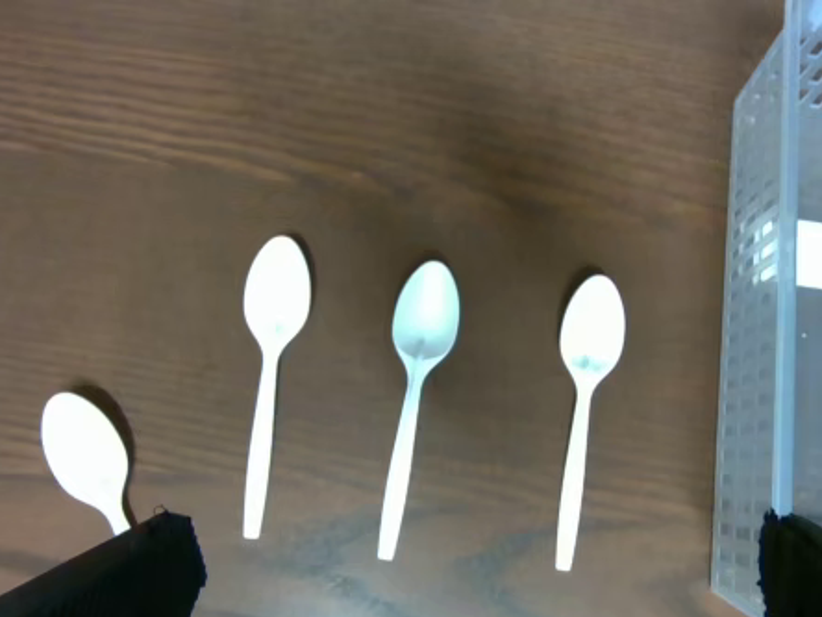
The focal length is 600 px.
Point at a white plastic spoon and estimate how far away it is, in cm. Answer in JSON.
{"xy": [80, 436], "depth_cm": 32.1}
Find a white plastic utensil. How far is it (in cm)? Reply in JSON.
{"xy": [424, 327], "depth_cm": 34.4}
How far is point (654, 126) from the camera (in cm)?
39.6
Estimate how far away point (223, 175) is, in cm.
36.8
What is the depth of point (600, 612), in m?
0.330
